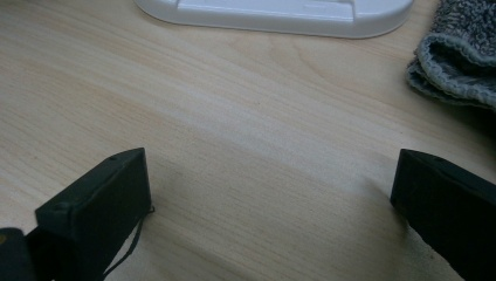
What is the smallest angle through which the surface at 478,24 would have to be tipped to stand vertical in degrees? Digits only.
56
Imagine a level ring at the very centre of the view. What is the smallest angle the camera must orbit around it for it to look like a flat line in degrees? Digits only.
63
